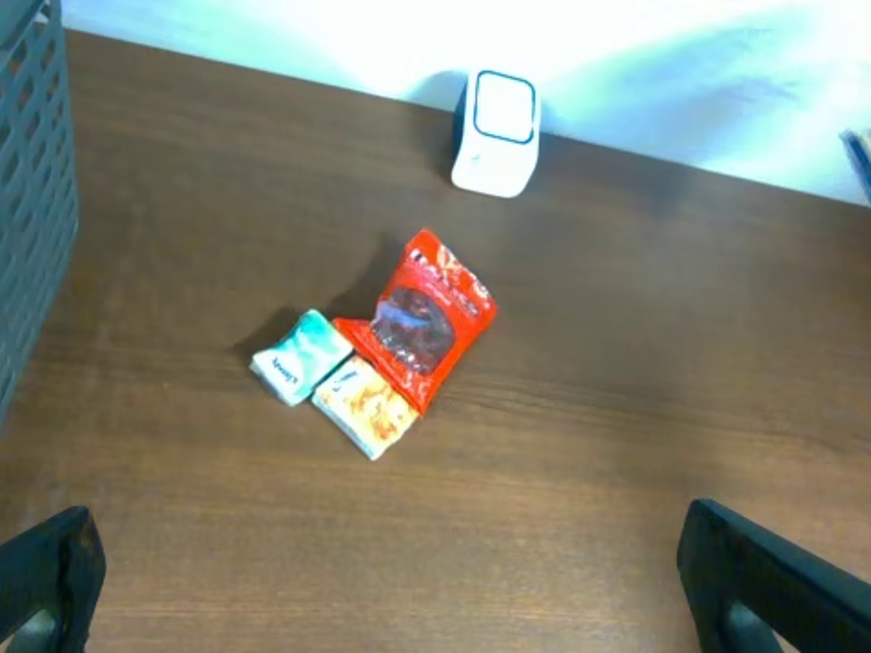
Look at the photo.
* **the small teal packet at pixel <298, 361> L/R of the gripper:** left
* **the small teal packet at pixel <298, 361> ahead of fingertips along the gripper's pointing direction:** 35.4 cm
